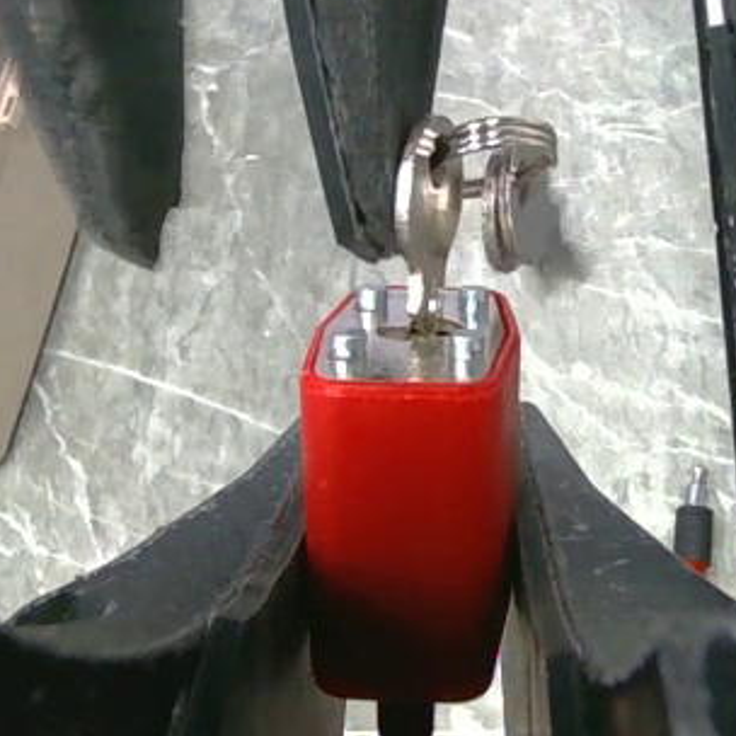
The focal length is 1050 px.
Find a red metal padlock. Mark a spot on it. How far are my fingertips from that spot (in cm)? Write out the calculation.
Where the fingertips would meet: at (436, 420), depth ~ 14.9 cm
Red metal padlock: at (407, 386), depth ~ 8.5 cm
Ahead = object depth - fingertip depth = 8.5 - 14.9 = -6.4 cm
Right of the fingertips ~ 0.0 cm
Down from the fingertips ~ -1.0 cm
Straight-line distance = sqrt(ahead**2 + right**2 + down**2) = sqrt((-6.4)**2 + 0.0**2 + (-1.0)**2) = 6.5 cm
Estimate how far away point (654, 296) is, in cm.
54.4
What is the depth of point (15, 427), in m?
0.601
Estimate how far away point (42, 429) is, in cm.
59.9
